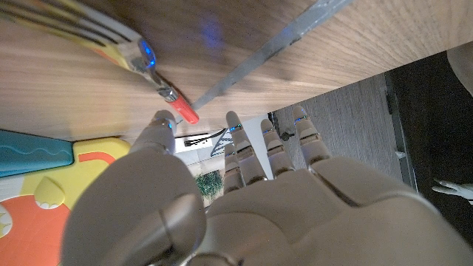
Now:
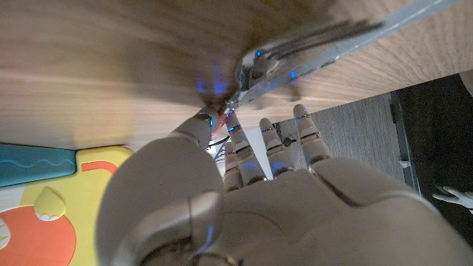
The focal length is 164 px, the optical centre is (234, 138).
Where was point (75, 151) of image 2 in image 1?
[72, 142]
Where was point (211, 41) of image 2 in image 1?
[177, 15]
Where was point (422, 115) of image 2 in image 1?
[417, 105]
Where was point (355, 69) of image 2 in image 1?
[325, 48]
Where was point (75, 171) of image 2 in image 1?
[73, 162]
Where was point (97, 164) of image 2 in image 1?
[93, 155]
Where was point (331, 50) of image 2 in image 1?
[293, 26]
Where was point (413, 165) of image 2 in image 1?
[409, 155]
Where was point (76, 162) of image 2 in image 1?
[73, 153]
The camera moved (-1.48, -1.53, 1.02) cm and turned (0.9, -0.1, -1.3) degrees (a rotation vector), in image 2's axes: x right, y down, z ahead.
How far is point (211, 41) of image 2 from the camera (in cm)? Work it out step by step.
In image 1: (177, 15)
Lens distortion: small, but non-square pixels can throw off triangulation
Depth ≈ 6.3 cm
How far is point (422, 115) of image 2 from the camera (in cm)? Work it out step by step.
In image 1: (417, 105)
Lens distortion: small
Without the rotation = (417, 105) rotated by (-0.9, 0.1, 1.3) degrees = (418, 112)
Disparity in x = 418 - 422 = -4 px, too small to triangulate
Depth ≈ 105.8 cm
